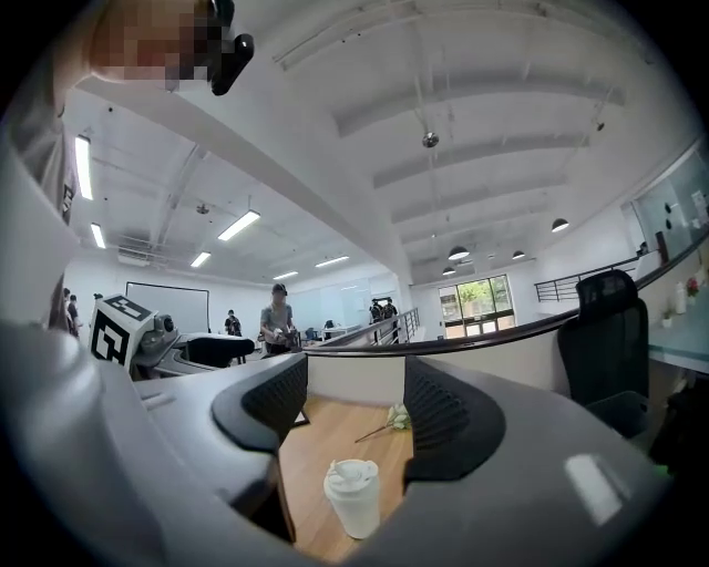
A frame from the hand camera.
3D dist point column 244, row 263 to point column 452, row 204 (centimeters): 718
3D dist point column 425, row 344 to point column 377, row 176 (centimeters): 333
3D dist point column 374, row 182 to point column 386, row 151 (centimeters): 73
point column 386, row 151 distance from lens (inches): 96
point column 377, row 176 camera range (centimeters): 307
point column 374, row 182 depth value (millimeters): 3139
